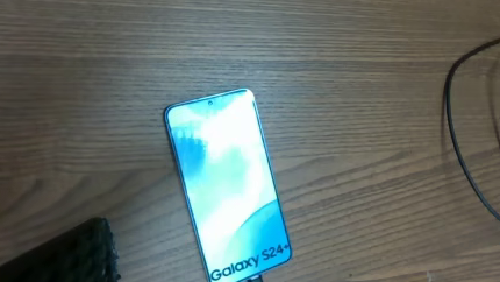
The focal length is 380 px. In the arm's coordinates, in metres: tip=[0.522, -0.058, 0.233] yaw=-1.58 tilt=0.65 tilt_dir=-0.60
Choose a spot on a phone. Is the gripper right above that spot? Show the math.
Phone: at (218, 140)
Where the gripper would land: (184, 164)
Gap right in the picture ~ 0.027 m
Gap up in the picture ~ 0.020 m
Picture right, in the arm's axes = (cos(yaw), sin(yaw)) = (cos(-1.58), sin(-1.58)) = (-0.009, -1.000)
Picture up, in the arm's axes = (-sin(yaw), cos(yaw)) = (1.000, -0.009)
Move = gap right * picture right + gap up * picture up = 0.027 * (-0.009, -1.000) + 0.020 * (1.000, -0.009) = (0.020, -0.027) m
New position = tip + move = (0.522, -0.058) + (0.020, -0.027) = (0.542, -0.085) m
Distance to move = sqrt(0.020**2 + (-0.027)**2) = 0.034 m
Lined up (within 0.02 m)? 0.034 >= 0.02, so no
